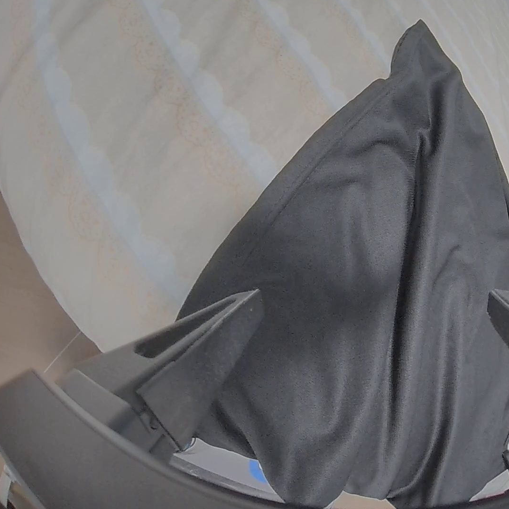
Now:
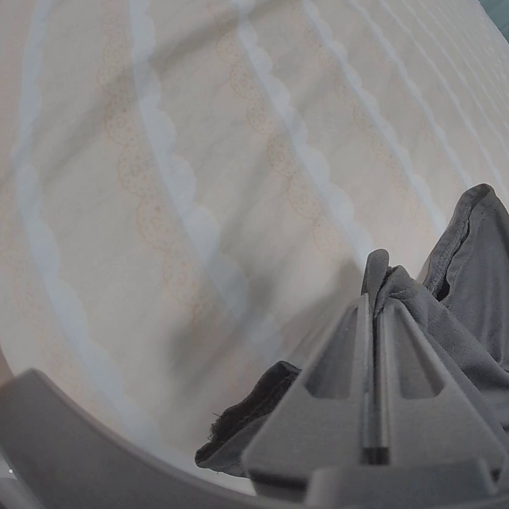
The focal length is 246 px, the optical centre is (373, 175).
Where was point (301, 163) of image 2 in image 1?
[264, 12]
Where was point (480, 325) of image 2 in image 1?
[437, 161]
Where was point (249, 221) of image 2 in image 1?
[223, 48]
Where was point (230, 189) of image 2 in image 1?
[208, 27]
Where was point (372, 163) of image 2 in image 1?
[327, 17]
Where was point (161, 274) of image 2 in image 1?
[153, 86]
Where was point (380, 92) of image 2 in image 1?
out of view
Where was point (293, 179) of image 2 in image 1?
[258, 22]
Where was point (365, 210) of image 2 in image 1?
[321, 49]
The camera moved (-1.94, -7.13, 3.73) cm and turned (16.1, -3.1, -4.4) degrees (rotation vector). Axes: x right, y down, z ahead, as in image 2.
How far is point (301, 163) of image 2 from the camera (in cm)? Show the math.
Match in image 1: (264, 12)
Lens distortion: too large to triangulate
Estimated depth ≈ 14.8 cm
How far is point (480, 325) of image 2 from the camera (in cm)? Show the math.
Match in image 1: (437, 161)
Lens distortion: too large to triangulate
Estimated depth ≈ 17.6 cm
